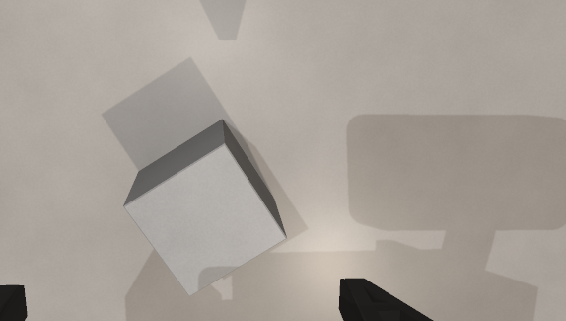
The surface at <364, 80> farther than the block located at <205, 208> by? Give it in millimetres. A rough figure will do. 39 mm
Please report the distance between the lens and the surface at <285, 308>. Give it in millimetres. A rough figure will do. 261 mm
How far away from the viewer does the surface at <427, 70> sit? Give it in millimetres. A rough figure will do. 237 mm
